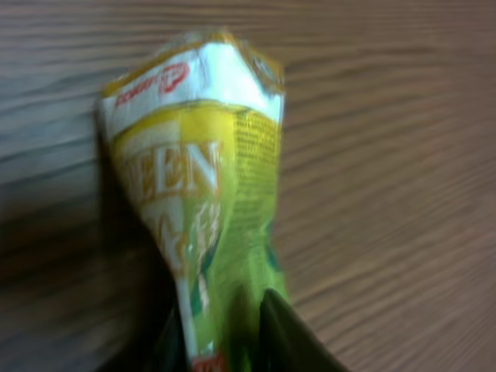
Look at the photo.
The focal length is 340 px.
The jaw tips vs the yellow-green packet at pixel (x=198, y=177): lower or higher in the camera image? In the camera image, the jaw tips appear lower than the yellow-green packet at pixel (x=198, y=177).
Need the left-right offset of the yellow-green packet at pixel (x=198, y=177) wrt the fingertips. About 0.5 centimetres to the left, I think.
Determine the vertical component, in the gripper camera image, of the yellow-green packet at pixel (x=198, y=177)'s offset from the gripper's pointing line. 3.9 centimetres up relative to the gripper axis.
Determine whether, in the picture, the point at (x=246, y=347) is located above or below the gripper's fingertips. The point at (x=246, y=347) appears below the gripper's fingertips in the picture.
